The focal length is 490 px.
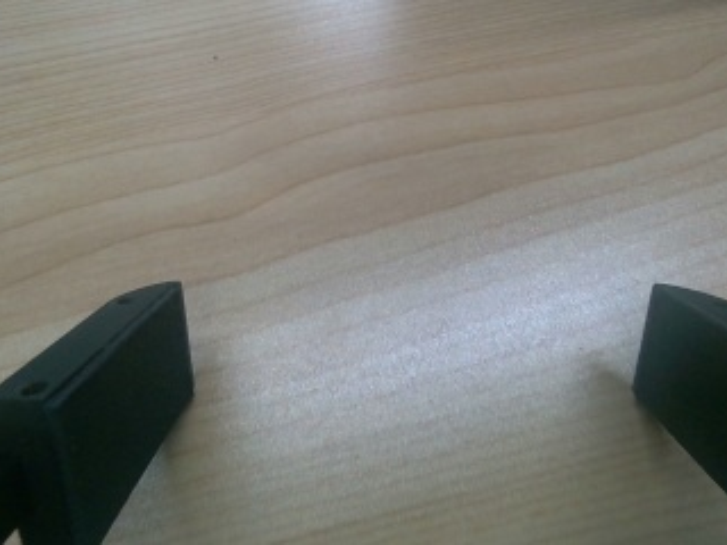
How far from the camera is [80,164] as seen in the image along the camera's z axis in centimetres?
12.7

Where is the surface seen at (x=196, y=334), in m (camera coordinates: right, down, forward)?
(-0.036, 0.013, 0.106)

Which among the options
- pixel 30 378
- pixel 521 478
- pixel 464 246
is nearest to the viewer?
pixel 30 378

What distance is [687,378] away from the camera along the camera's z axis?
0.249 feet

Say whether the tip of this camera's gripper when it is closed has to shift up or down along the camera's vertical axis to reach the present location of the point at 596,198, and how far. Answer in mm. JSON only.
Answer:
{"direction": "up", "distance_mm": 26}

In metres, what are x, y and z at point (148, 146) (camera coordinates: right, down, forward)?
(-0.056, -0.033, 0.129)

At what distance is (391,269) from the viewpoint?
112mm

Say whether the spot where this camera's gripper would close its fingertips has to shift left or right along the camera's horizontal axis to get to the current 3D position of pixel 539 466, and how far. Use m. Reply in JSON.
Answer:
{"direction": "right", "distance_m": 0.022}

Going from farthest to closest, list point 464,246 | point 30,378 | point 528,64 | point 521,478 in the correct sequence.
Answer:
point 528,64 → point 464,246 → point 521,478 → point 30,378

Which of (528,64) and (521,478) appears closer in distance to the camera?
(521,478)

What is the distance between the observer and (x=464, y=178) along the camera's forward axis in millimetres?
123

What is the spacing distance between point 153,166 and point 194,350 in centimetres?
5.2

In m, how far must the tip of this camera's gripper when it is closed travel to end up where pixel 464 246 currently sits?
0.02

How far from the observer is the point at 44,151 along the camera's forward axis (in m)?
0.13

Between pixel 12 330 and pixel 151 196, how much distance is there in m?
0.04

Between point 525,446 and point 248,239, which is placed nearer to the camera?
point 525,446

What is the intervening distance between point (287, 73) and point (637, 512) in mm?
134

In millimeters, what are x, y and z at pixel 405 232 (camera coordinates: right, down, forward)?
(10, -9, 116)

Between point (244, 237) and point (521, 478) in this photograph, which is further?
point (244, 237)

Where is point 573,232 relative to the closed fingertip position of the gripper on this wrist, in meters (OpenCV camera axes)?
(0.039, -0.017, 0.003)

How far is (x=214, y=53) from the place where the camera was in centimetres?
14.5

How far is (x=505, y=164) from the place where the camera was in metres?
0.12

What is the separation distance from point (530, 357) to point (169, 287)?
0.236 ft

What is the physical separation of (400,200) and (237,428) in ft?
0.21

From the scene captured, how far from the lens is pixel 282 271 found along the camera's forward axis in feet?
0.37

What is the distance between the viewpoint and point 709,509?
89 mm
